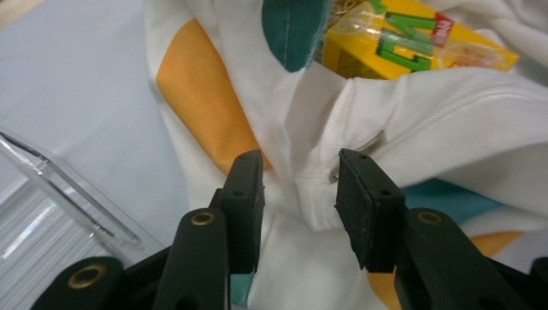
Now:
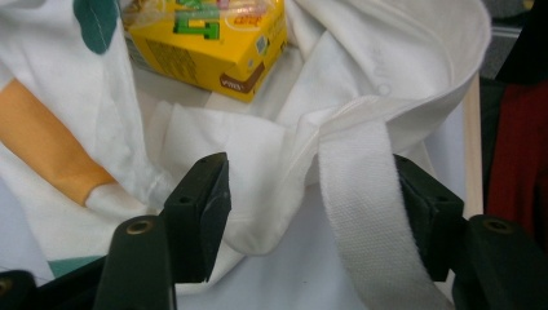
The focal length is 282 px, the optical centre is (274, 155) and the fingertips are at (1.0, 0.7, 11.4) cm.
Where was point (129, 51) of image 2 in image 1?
[314, 53]
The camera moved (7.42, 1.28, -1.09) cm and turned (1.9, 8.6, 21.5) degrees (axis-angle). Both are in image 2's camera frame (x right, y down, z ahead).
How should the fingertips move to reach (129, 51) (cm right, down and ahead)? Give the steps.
In image 1: (314, 53)
Lens distortion: small
Corrected for the turn = (314, 53) rotated by (-1.9, -8.6, -21.5) degrees = (234, 64)
Disparity in x = 234 - 129 = 105 px
Pixels from centre = 234 - 274 = -40 px
Depth = (focal length * move right - pixels from centre * move ahead) / disparity = (282 * 7.42 - (-40) * (-1.09)) / 105 = (2092.44 - 43.6) / 105 = 2048.84 / 105 = 19.5 cm
Right of the camera = (x - centre x) * depth / focal length = (129 - 274) * 19.5 / 282 = -10.0 cm
Down from the camera = (y - centre y) * depth / focal length = (51 - 155) * 19.5 / 282 = -7.2 cm
From the fingertips = (right, down, depth) - fingertips = (-10.0, -7.2, 19.5) - (1.0, 0.7, 11.4) = (-11.0, -7.9, 8.1) cm
Is that point where the fingertips would close? no
